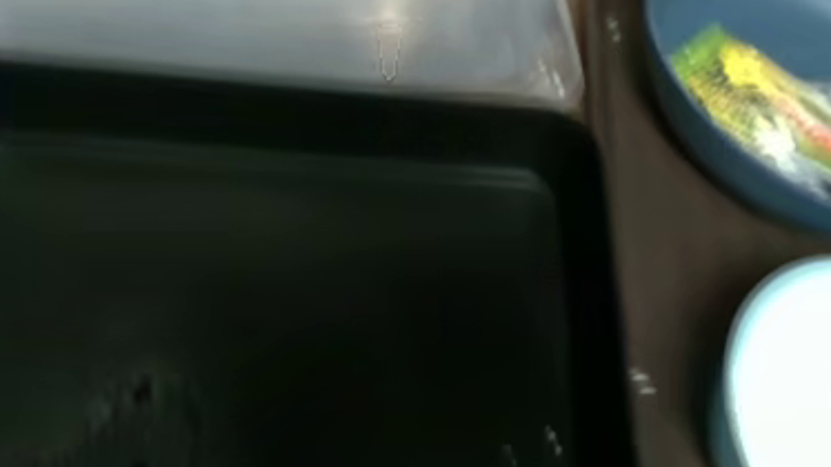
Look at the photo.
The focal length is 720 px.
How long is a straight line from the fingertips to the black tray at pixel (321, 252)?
The black tray at pixel (321, 252) is 21 cm away.
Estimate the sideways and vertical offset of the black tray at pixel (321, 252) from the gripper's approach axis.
The sideways and vertical offset from the gripper's axis to the black tray at pixel (321, 252) is 8 cm left and 10 cm down.
